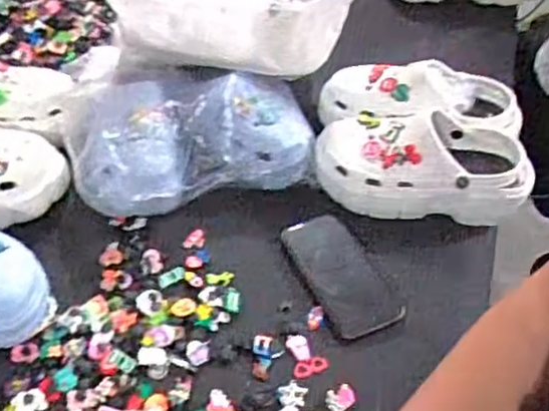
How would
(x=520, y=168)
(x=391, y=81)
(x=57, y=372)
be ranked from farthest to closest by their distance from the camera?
(x=391, y=81) > (x=520, y=168) > (x=57, y=372)

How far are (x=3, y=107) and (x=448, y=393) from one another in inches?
25.08

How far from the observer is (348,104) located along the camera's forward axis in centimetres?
88.5

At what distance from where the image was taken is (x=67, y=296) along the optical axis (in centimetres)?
79.3

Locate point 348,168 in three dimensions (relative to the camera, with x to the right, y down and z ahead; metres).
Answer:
(0.089, -0.044, 0.805)

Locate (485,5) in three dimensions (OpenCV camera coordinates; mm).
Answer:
(364, -346, 1176)

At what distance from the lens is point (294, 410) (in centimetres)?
66.2

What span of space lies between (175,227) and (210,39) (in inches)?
9.14

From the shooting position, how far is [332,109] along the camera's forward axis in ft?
2.924

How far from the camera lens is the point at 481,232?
81.4 cm

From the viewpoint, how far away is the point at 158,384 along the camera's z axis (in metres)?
0.671

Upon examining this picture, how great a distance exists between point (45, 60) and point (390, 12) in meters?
0.566

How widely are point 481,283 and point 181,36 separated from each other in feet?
1.477

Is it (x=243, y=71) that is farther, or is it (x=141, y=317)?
(x=243, y=71)

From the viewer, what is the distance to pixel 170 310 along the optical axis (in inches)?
28.74

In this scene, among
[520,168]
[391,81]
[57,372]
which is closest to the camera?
[57,372]

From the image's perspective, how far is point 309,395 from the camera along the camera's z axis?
0.673m

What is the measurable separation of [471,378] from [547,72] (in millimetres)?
947

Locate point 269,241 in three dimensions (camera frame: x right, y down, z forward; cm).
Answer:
(-0.6, 4.2, 79.8)

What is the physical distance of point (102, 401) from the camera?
2.155ft

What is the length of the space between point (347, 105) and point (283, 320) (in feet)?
1.025

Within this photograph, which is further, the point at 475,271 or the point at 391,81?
the point at 391,81

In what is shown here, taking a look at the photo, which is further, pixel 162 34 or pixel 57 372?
pixel 162 34
